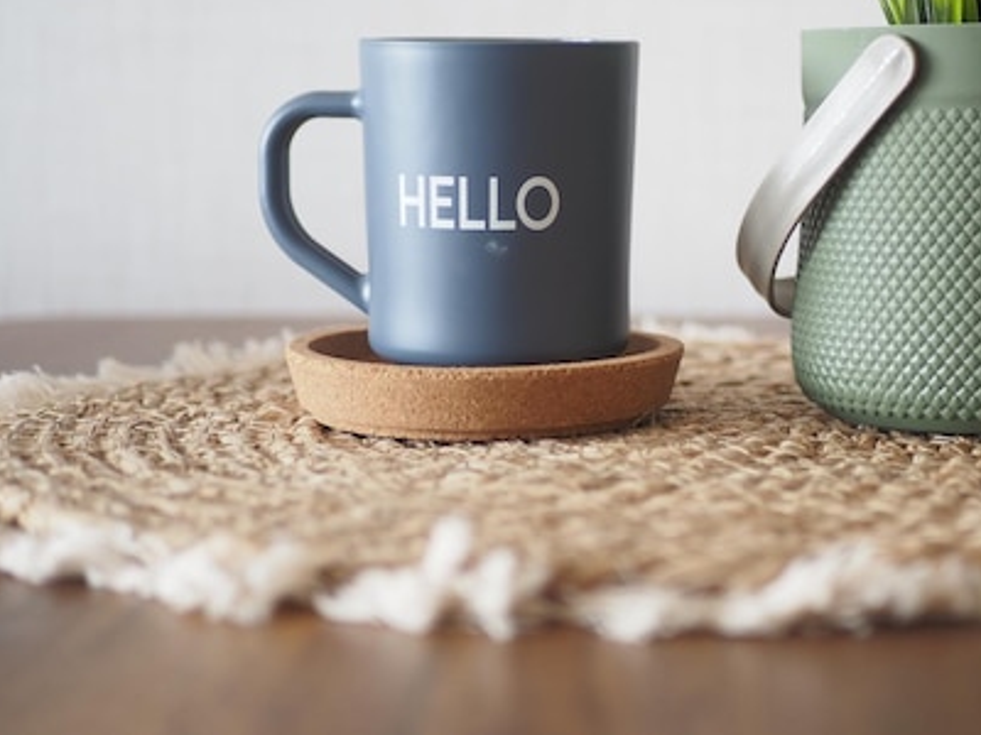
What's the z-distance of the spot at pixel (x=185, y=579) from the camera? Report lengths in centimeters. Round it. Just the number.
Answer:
66
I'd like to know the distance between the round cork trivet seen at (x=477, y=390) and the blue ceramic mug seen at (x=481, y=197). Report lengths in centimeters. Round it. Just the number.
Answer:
6
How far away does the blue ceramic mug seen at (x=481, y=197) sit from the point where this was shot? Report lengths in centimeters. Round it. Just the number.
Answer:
80
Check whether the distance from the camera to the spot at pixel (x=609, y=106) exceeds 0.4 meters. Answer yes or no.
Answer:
yes
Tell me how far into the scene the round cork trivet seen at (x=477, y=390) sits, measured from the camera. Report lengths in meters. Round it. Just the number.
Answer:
0.78
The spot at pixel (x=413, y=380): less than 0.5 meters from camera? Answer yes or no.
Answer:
no
